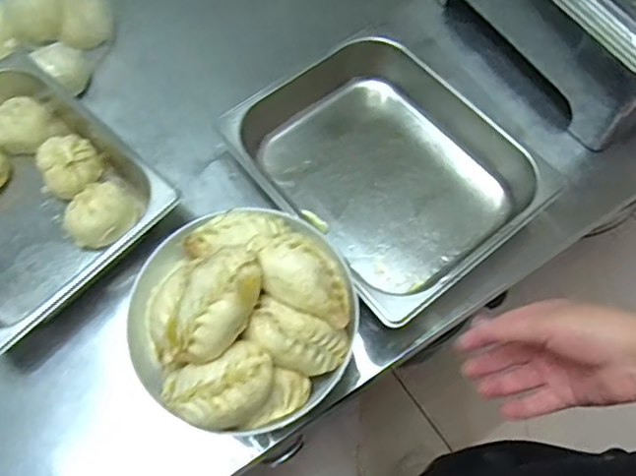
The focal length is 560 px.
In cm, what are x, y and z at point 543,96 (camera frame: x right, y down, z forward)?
(30.0, -18.8, 74.3)

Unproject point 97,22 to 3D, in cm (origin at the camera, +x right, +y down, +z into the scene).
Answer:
(-30.3, -29.8, 77.0)

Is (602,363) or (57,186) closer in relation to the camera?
(602,363)

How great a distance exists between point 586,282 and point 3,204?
4.867 feet

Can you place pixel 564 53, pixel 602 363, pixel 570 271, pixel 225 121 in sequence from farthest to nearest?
pixel 570 271 > pixel 564 53 > pixel 225 121 > pixel 602 363

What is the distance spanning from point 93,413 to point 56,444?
43 millimetres

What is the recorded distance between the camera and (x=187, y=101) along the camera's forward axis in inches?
29.92

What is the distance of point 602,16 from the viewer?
605 mm

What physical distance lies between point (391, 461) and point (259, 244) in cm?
96.9

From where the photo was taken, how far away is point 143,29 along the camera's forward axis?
0.813 meters

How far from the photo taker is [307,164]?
70.4cm

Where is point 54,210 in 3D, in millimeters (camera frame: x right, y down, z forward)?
(-321, -33, 681)

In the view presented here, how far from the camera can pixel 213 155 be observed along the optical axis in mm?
716

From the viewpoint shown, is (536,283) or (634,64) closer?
(634,64)

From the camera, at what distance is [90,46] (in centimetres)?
77.0

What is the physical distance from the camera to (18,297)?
633mm

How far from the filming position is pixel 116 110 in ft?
2.450

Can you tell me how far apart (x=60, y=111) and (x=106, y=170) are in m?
0.113

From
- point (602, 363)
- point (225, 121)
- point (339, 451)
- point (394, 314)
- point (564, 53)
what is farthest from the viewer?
point (339, 451)

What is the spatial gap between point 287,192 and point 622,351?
41.4 centimetres

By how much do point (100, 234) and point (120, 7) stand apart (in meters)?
0.388

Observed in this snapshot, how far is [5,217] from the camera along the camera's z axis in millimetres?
682

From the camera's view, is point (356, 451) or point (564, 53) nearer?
point (564, 53)
